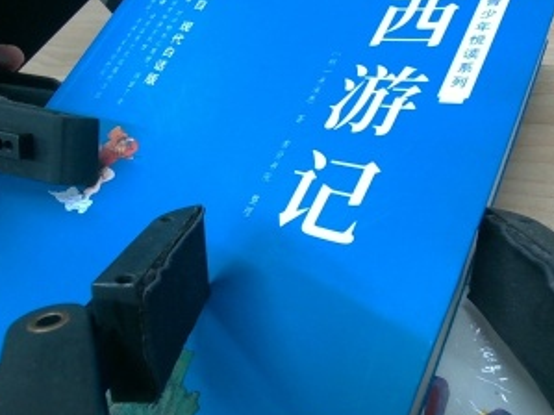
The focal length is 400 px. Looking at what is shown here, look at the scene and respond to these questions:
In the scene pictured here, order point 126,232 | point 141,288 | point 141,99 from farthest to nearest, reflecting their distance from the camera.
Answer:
point 141,99 > point 126,232 > point 141,288

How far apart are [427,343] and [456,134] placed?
0.147ft

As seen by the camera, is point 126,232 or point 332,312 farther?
point 126,232

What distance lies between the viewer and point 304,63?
0.404 feet

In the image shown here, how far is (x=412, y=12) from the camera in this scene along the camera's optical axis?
0.112 m

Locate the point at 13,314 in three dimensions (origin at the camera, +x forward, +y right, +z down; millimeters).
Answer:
(118, -74, 30)

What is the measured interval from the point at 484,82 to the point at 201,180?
0.075 m

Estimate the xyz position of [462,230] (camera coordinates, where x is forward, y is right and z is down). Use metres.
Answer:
(0.076, 0.036, 0.005)

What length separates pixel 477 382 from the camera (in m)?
0.091

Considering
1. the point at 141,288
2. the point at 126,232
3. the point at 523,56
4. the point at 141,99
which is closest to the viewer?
the point at 141,288

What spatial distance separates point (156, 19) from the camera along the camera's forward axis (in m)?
0.182

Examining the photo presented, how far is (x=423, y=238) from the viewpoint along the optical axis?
0.078 m

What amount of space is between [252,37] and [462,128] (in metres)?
0.091

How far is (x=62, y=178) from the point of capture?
12.3cm

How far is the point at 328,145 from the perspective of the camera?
0.323 feet

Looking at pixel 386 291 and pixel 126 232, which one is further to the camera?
pixel 126 232

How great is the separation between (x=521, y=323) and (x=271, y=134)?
0.241ft

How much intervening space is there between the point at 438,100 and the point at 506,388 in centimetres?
6.7

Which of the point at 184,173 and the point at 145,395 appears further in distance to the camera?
the point at 184,173

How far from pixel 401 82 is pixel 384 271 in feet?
0.162

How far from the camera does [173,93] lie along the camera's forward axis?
0.491 feet

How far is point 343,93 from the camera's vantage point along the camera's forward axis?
0.105 meters

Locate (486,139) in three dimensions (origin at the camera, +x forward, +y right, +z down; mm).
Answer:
(82, 45, -14)
